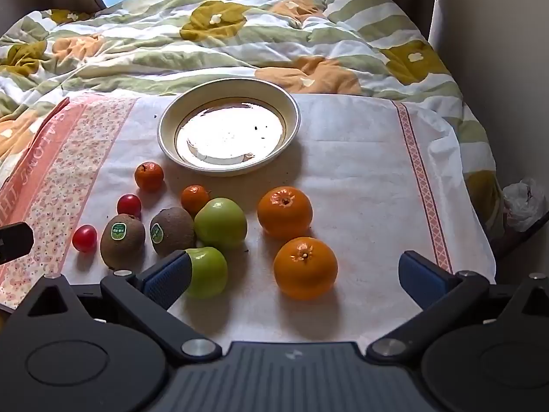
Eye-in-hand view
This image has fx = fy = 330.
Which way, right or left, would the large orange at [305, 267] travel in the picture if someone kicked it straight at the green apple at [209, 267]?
left
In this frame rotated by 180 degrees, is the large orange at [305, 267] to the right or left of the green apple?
left
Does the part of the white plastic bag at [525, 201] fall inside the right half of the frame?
yes
